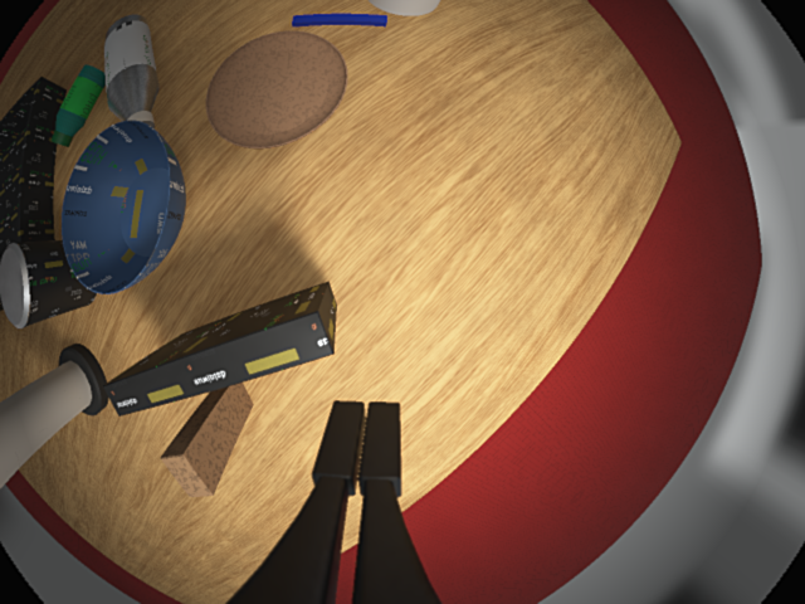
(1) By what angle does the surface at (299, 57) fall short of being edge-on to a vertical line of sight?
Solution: About 89°.
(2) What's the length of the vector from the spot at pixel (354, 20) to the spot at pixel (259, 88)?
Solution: About 11.9 centimeters.
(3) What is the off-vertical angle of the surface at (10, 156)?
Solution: About 89°.
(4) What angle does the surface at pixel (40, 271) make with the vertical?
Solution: About 0°.
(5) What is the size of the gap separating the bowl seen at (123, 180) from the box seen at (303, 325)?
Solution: About 5.3 centimeters.
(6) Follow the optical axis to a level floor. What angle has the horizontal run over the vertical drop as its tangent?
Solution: About 16°.
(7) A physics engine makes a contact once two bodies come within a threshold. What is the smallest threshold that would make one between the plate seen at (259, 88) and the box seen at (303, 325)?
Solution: About 12.3 centimeters.
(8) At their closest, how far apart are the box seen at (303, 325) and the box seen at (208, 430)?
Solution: About 3.2 centimeters.
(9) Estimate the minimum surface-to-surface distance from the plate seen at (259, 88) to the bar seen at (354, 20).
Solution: About 2.0 centimeters.
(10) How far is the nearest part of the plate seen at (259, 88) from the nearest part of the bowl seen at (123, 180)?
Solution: About 4.2 centimeters.
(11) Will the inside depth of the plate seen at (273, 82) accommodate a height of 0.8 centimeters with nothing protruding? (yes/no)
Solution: Yes.
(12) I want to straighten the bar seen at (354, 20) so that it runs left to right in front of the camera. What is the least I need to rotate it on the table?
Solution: About 1°.
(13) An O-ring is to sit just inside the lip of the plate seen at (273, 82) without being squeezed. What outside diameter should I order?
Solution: About 13.0 centimeters.
